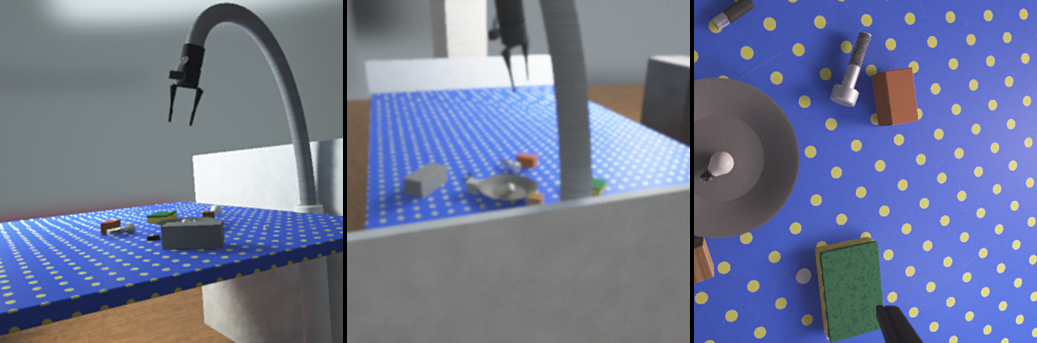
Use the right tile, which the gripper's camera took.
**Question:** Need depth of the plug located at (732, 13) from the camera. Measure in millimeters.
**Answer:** 366 millimeters.

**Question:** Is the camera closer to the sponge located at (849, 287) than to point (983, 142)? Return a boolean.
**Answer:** True

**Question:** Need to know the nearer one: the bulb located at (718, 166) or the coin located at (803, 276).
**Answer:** The bulb.

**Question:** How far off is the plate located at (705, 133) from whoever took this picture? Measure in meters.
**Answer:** 0.373 meters.

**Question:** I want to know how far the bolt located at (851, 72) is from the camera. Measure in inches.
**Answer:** 16.4 inches.

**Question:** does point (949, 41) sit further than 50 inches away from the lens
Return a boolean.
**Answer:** False

